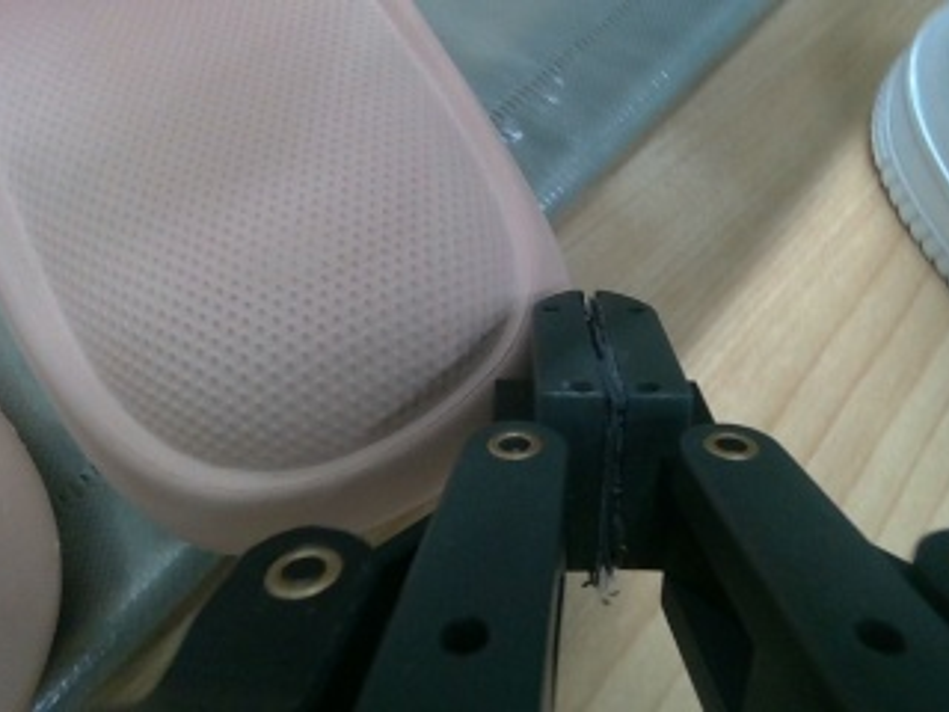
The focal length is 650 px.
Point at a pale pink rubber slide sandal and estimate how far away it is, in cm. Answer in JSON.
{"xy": [259, 235], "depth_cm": 9.2}
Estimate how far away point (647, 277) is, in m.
0.150
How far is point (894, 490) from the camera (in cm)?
14.0
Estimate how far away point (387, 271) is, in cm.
9.4
